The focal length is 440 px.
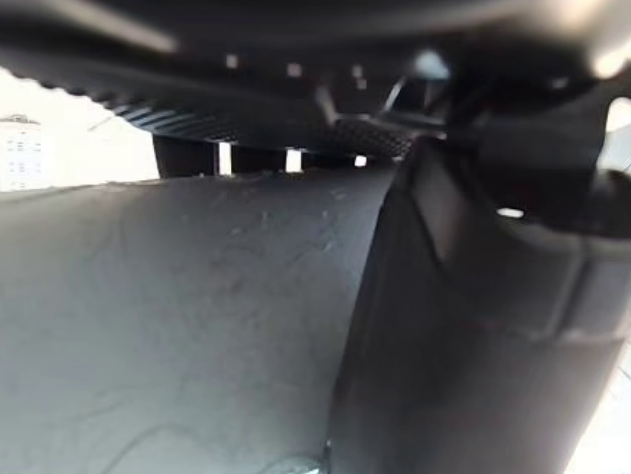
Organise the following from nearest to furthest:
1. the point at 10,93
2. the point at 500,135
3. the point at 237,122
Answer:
the point at 500,135, the point at 237,122, the point at 10,93

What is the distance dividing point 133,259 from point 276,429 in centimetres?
4.1

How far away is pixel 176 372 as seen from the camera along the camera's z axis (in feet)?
0.260

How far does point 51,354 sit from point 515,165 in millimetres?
80

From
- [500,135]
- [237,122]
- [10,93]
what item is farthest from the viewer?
[10,93]

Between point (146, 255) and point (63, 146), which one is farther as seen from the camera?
point (63, 146)

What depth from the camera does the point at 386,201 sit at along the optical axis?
0.064 m

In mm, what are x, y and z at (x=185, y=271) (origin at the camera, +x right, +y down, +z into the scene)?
(-24, 6, 84)

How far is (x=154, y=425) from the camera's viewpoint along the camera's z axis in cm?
7.8

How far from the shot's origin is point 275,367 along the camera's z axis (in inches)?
3.19

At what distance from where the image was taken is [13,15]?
0.167 feet

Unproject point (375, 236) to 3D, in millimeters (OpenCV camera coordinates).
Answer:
(9, 0, 65)

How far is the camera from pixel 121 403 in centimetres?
7.8

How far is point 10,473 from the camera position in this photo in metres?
0.075

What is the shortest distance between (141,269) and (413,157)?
0.176 ft

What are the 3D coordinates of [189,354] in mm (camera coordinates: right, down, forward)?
(-23, 21, 80)

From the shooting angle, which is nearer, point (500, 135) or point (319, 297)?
point (500, 135)

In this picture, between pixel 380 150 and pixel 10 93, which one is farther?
pixel 10 93

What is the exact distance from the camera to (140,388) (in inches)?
3.07

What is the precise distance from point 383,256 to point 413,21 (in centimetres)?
3.0

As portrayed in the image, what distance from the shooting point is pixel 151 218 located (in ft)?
0.285

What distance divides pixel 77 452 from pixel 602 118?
0.307ft

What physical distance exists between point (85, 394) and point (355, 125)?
0.064 metres
